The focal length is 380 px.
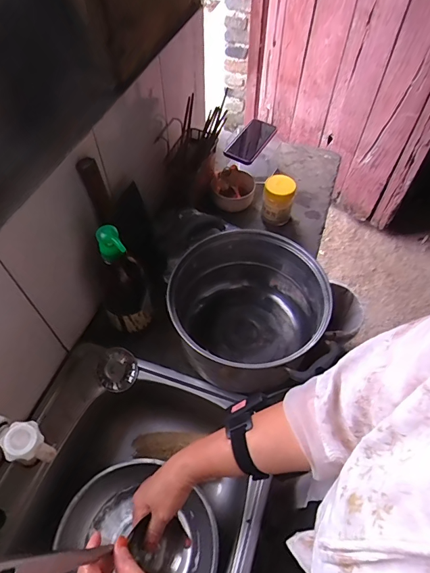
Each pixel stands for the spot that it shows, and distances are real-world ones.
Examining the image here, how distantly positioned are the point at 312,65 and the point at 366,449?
1850mm

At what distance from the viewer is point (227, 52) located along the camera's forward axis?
2028 millimetres

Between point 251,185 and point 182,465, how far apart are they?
29.27 inches

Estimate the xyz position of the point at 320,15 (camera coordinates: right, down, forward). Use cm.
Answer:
(44.4, -114.3, 161.1)

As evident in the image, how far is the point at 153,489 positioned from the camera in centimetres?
48.1

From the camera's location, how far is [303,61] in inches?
69.04

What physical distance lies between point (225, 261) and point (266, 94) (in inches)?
61.69

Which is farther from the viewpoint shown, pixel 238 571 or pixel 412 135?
pixel 412 135

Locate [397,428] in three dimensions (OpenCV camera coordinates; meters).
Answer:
(0.131, 0.102, 0.274)

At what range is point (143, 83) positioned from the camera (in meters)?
0.832

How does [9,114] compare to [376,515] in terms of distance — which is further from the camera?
[9,114]

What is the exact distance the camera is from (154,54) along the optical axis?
77.0 cm

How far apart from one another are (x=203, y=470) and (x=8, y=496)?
0.391 metres

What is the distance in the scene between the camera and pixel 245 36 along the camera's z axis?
6.180ft

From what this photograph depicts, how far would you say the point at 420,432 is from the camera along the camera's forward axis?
0.261m

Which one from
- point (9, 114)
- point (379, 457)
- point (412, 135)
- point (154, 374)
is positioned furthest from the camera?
point (412, 135)

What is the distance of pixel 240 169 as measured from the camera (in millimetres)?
1030

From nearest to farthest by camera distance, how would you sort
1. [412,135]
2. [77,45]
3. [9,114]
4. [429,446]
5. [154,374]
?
[429,446], [9,114], [77,45], [154,374], [412,135]

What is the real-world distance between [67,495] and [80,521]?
0.077 meters

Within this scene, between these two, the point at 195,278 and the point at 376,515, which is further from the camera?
the point at 195,278

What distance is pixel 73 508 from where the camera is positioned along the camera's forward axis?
2.129ft

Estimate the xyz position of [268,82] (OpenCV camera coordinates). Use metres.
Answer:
(0.271, -1.041, 1.948)

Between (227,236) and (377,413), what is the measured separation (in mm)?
465
